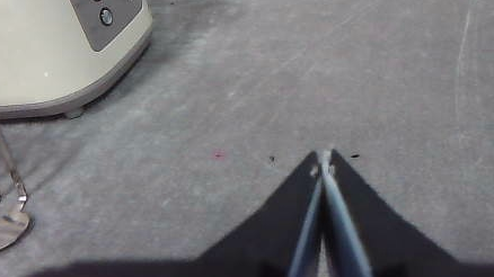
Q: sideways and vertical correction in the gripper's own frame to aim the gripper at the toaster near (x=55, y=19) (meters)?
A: It's 0.183 meters left and 0.025 meters down in the gripper's frame.
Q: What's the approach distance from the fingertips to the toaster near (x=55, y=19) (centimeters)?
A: Close to 23.3 centimeters.
